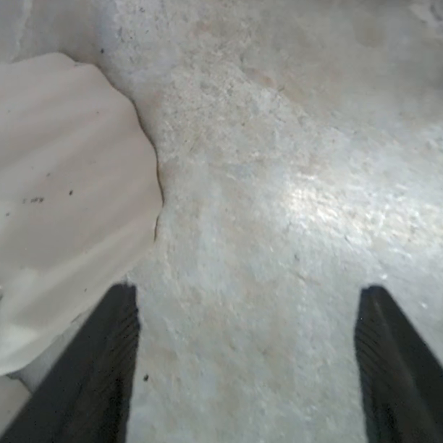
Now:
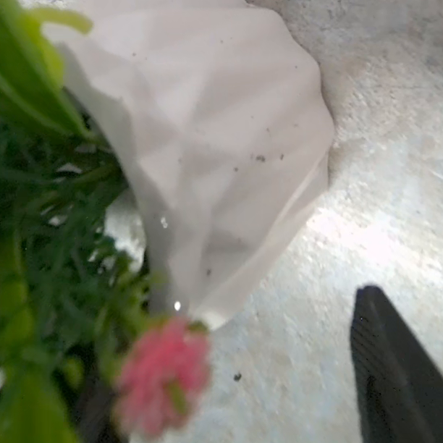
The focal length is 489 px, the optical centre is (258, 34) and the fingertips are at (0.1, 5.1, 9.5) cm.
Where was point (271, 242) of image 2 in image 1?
[72, 267]
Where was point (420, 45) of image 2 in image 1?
[194, 74]
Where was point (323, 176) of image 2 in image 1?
[152, 195]
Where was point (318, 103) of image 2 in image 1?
[135, 136]
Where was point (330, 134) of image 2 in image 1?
[152, 158]
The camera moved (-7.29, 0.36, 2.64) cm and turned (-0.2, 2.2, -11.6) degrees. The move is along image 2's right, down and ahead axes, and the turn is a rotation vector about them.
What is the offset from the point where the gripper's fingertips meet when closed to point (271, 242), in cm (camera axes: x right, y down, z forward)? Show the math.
Same point in image 1: (72, 267)
Lens distortion: small
Without the rotation = (72, 267) rotated by (0.2, -2.2, 11.6) degrees = (7, 224)
Disparity in x = 7 - 271 = -264 px
Pixels from centre = 7 - 258 = -251 px
Depth = (focal length * move right - pixels from centre * move ahead) / disparity = (489 * (-7.29) - (-251) * 2.64) / (-264) = (-3564.81 - (-662.64)) / (-264) = -2902.17 / (-264) = 11.0 cm
Right of the camera: about 0.3 cm
Down from the camera: about 4.4 cm
Offset = (right, down, depth) - fingertips = (0.3, 4.4, 11.0) - (0.1, 5.1, 9.5) = (0.2, -0.7, 1.5) cm
Between the fingers? no
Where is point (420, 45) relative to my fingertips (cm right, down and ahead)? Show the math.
Same point in image 1: (194, 74)
Lens distortion: small
Without the rotation = (194, 74) rotated by (0.2, -2.2, 11.6) degrees = (168, 57)
Disparity in x = 168 - 420 = -252 px
Pixels from centre = 168 - 258 = -90 px
Depth = (focal length * move right - pixels from centre * move ahead) / disparity = (489 * (-7.29) - (-90) * 2.64) / (-252) = (-3564.81 - (-237.6)) / (-252) = -3327.21 / (-252) = 13.2 cm
Right of the camera = (x - centre x) * depth / focal length = (420 - 258) * 13.2 / 489 = 4.4 cm
Down from the camera = (y - centre y) * depth / focal length = (45 - 34) * 13.2 / 489 = 0.3 cm
Offset = (right, down, depth) - fingertips = (4.4, 0.3, 13.2) - (0.1, 5.1, 9.5) = (4.3, -4.8, 3.7) cm
Between the fingers? no
